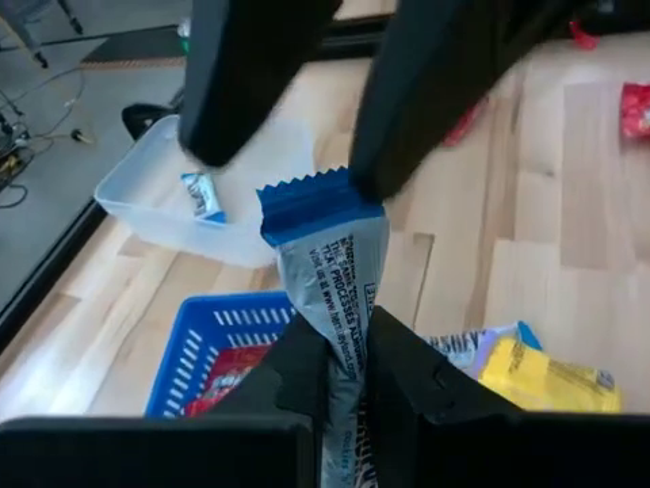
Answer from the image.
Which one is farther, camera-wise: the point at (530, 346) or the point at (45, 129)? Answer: point at (45, 129)
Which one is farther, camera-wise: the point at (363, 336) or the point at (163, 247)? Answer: point at (163, 247)
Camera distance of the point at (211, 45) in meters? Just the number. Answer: 0.079
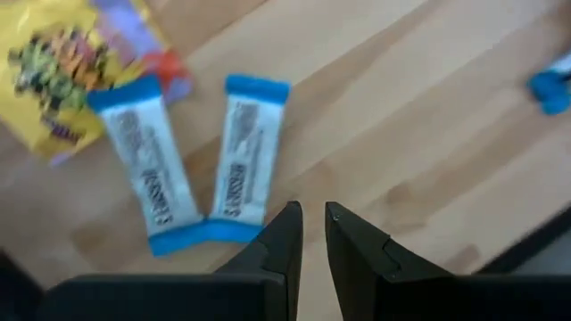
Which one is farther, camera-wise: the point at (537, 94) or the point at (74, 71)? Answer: point at (537, 94)
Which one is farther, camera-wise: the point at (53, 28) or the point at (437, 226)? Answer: point at (437, 226)
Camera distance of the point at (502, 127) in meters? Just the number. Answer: 0.193
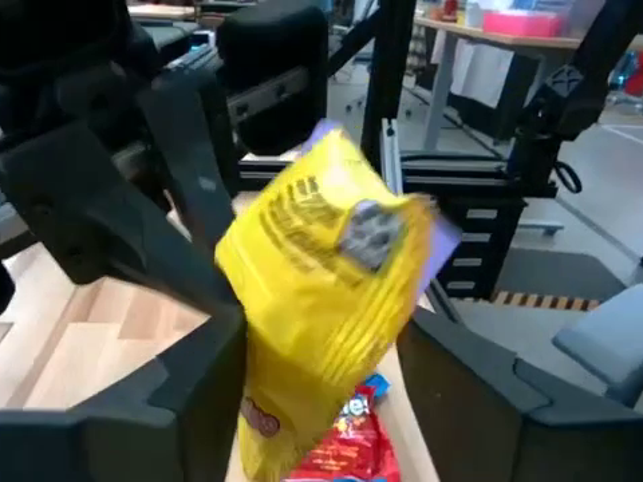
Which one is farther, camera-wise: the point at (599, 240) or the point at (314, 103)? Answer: point at (599, 240)
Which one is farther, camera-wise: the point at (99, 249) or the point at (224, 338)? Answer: point at (99, 249)
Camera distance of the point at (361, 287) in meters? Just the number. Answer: 0.090
